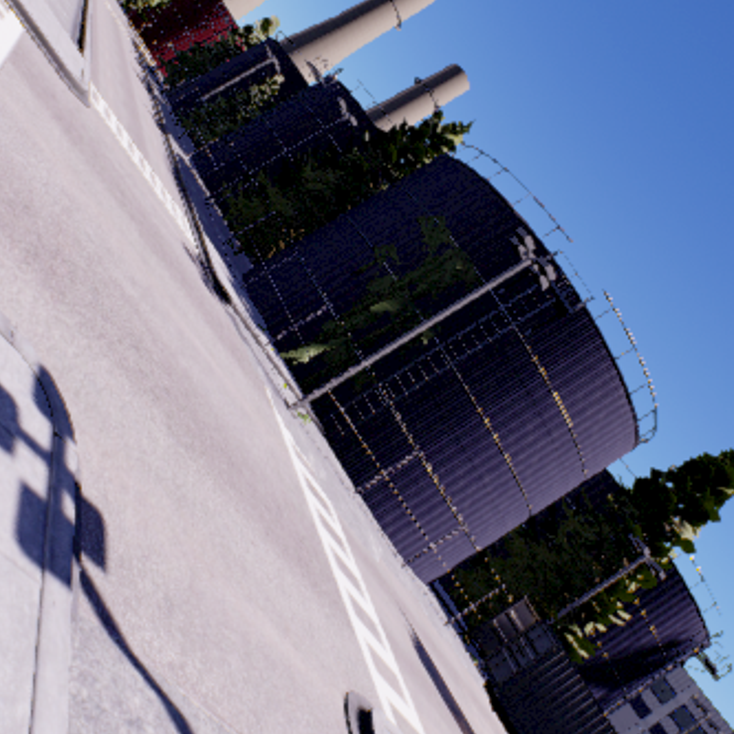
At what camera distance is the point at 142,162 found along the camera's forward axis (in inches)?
995

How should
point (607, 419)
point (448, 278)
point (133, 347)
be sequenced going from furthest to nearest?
1. point (607, 419)
2. point (448, 278)
3. point (133, 347)

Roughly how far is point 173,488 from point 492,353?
70.2 feet

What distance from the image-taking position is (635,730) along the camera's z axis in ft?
262

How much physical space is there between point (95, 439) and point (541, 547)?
34738mm

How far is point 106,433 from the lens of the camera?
889 centimetres

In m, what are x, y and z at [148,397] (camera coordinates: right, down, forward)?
(-3.37, 0.40, 11.18)

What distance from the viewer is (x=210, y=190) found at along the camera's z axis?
47882 millimetres

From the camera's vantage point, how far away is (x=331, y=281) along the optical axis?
31639 millimetres

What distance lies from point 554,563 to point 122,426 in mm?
31807

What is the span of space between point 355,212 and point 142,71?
3102 centimetres

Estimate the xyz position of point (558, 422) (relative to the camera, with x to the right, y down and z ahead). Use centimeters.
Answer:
(833, 216, 3113)

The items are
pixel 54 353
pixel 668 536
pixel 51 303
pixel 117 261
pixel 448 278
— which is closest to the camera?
pixel 54 353

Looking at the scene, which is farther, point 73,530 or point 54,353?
point 54,353

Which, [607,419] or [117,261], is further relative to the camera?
[607,419]

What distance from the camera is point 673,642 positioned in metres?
44.6

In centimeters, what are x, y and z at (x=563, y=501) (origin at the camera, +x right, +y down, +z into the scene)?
(1106, 721, 4106)

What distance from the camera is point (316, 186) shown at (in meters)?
41.0

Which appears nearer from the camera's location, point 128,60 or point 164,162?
point 164,162

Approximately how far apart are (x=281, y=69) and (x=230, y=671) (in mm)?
64627

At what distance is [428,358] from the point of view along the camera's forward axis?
29432mm

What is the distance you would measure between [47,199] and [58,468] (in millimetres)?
6859

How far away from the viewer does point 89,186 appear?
596 inches
